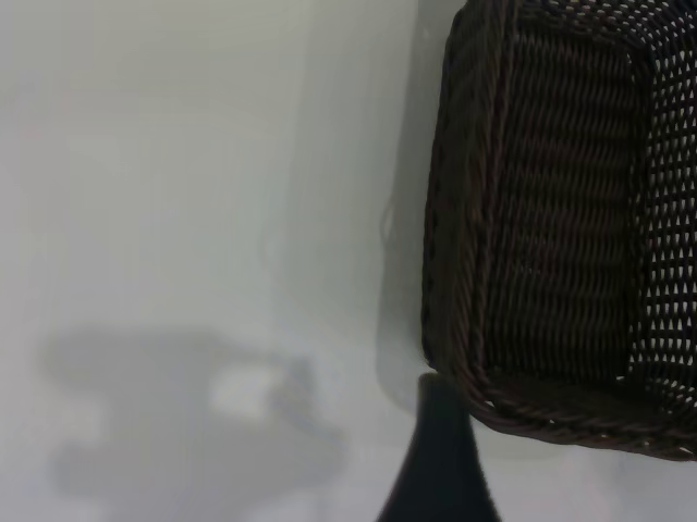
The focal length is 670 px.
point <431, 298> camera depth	40 cm.
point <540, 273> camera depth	44 cm.
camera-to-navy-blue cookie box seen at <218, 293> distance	Not found.
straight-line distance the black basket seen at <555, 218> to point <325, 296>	16 cm.
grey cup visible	N.
